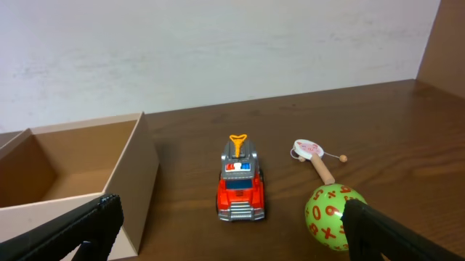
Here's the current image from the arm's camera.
(1) fingertips to the box near (71,162) under 77 centimeters? Return a boolean.
Solution: true
(2) side-to-side offset of the truck near (241,184) from fingertips
I need it in cm. Reply in plain English.
Solution: 1.2 centimeters to the right or so.
(3) how far left-right is the ball near (325,205) relative to the hand
I need it in cm. Reply in plain English.
Solution: It comes to 9.4 centimeters to the right.
(4) What is the remaining forward travel for the fingers to reach the truck near (241,184)? I need it in cm. Reply in plain English.
Solution: 15.4 centimeters along the approach axis.
(5) Estimate how far from the lens the ball near (325,205) is. I need it in cm. Reply in plain English.
Solution: Depth: 23.6 centimeters.
